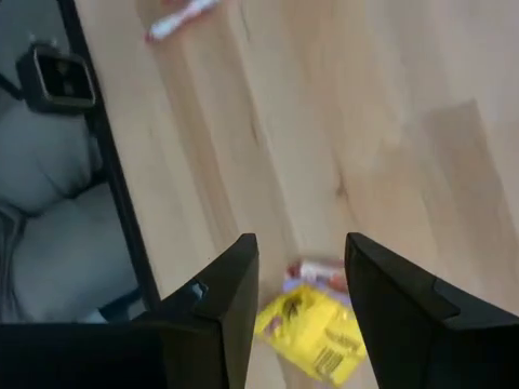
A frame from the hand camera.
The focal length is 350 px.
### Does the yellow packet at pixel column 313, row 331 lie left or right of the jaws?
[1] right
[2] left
1

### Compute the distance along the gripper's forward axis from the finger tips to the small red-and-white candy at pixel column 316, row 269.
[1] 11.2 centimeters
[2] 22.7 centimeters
1

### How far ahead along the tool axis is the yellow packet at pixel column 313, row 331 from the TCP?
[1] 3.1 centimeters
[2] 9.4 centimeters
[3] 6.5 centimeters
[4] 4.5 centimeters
2

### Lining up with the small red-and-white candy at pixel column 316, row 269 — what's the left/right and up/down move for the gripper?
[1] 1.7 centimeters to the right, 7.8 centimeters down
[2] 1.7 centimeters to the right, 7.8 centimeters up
1

